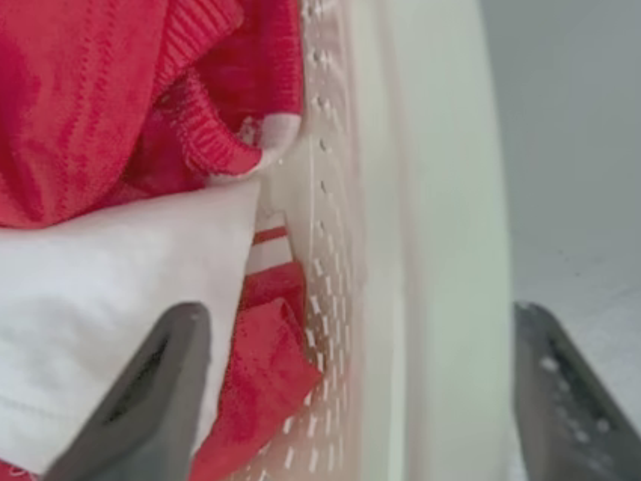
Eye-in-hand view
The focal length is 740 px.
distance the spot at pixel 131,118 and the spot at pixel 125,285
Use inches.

Estimated: 1.8 inches.

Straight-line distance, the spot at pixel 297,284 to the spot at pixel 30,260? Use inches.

They're about 3.0 inches apart.

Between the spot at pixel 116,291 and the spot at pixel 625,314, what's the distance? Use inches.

Best guess: 6.4 inches.

